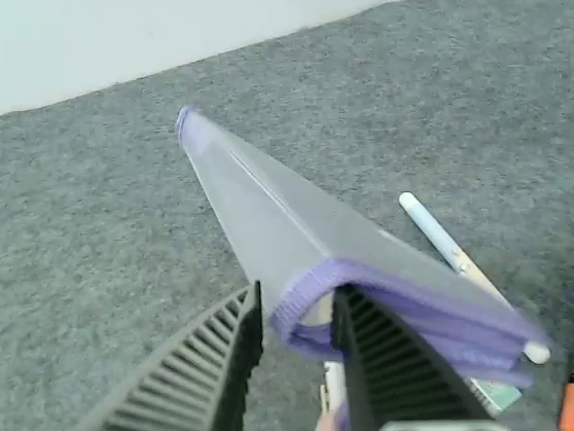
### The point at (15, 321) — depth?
30.9 centimeters from the camera.

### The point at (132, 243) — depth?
34.4 centimeters from the camera.

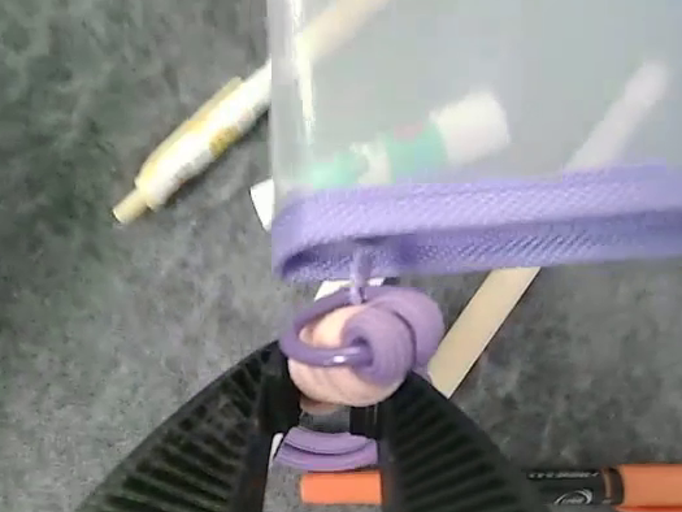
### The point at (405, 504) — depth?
8.7 centimeters from the camera.

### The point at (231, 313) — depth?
19.3 centimeters from the camera.

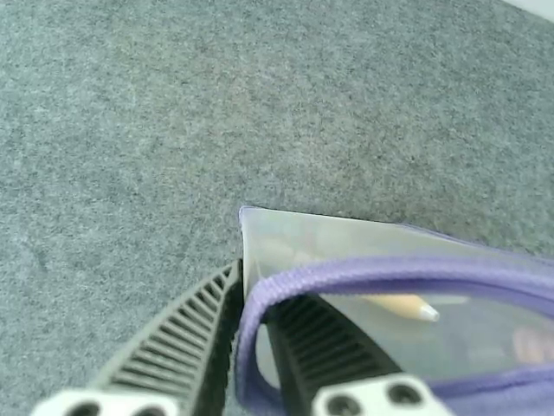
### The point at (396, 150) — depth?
33.2 centimeters from the camera.

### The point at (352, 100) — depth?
34.0 centimeters from the camera.

